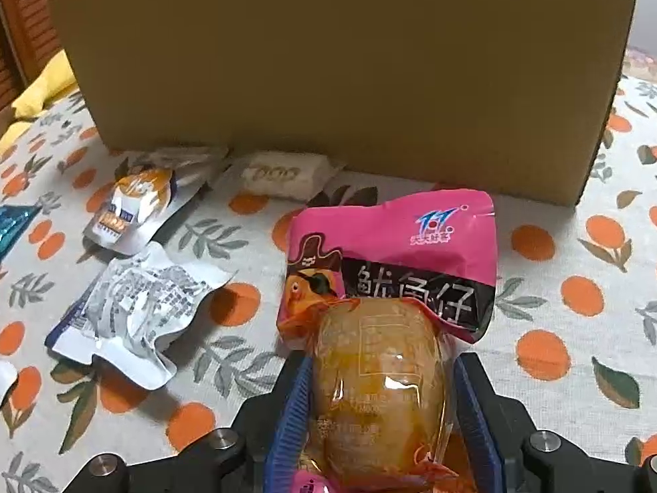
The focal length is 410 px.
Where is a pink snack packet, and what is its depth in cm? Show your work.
Position in the image: (427, 247)
Endpoints: (287, 263), (496, 266)
Apparent span = √((496 − 287)² + (266 − 263)²) = 209 px
Actual span ≈ 6.6 cm
Depth = focal length × actual span / apparent span = 410 × 6.6 / 209 = 12.9 cm
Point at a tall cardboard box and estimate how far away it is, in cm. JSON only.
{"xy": [419, 45], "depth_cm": 14.1}
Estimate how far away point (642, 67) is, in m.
0.99
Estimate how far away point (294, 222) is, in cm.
14.1
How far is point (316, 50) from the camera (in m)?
0.15
